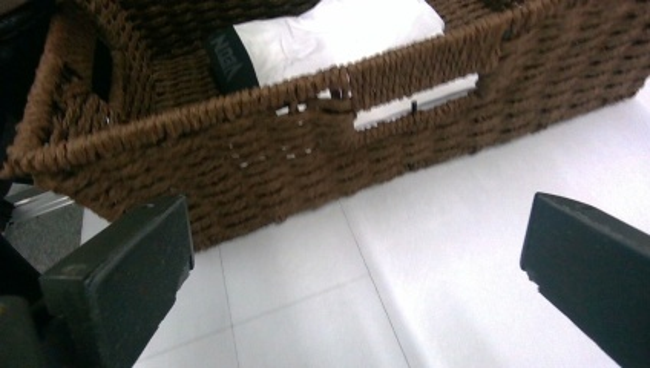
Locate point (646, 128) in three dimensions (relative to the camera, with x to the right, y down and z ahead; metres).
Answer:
(0.233, -0.040, 0.240)

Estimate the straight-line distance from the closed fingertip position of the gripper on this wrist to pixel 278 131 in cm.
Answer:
7.3

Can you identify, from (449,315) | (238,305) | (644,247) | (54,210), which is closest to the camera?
(644,247)

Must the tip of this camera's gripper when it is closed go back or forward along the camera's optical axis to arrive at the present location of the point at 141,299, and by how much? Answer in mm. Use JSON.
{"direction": "back", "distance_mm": 45}

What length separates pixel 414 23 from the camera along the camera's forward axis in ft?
1.030

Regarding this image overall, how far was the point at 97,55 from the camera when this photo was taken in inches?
9.45

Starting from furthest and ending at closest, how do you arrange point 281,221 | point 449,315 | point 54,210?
1. point 54,210
2. point 281,221
3. point 449,315

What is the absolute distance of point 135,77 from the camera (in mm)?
295

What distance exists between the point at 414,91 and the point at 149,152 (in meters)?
0.133

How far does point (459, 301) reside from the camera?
0.195 m

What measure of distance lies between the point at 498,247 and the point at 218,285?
0.183 metres

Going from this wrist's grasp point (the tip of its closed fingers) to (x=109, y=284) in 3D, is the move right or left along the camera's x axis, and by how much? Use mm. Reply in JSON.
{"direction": "left", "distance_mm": 46}

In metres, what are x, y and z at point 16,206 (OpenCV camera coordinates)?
(-1.081, 0.080, 1.160)

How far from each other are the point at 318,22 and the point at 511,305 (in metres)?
0.305

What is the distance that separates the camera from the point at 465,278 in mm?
201

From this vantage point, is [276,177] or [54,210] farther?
[54,210]

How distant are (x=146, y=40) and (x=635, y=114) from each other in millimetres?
447

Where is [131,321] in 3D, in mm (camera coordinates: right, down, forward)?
(-37, 26, 64)

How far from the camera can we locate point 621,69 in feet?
0.733

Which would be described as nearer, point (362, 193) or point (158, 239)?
point (158, 239)

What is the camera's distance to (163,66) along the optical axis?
1.202ft

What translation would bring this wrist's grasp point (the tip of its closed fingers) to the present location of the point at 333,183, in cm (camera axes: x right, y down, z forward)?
(-0.3, -0.7, 11.3)

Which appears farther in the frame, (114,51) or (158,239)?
(114,51)

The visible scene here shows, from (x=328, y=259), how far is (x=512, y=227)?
0.121 m

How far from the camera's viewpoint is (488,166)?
0.794 ft

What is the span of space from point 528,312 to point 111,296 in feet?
0.675

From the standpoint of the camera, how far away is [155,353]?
0.205m
